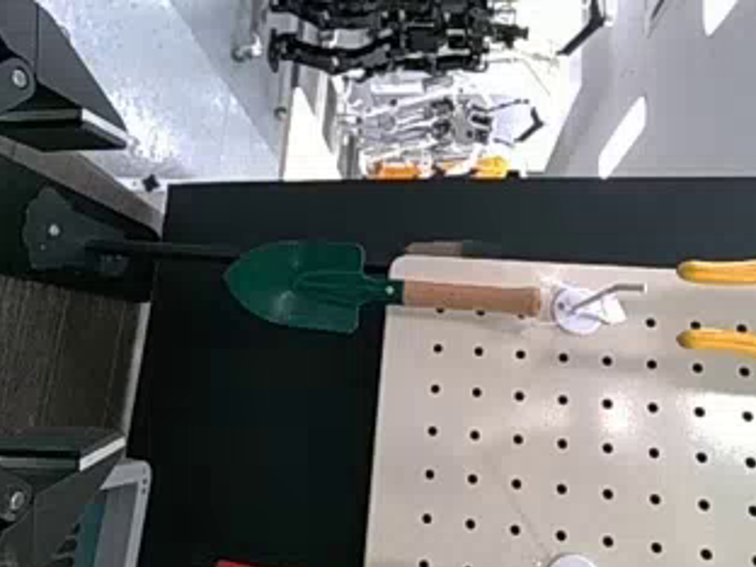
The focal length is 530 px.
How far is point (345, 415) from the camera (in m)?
0.47
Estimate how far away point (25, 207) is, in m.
0.39
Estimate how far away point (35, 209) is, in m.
0.39
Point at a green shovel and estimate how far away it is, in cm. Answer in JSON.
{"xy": [308, 284], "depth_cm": 36.9}
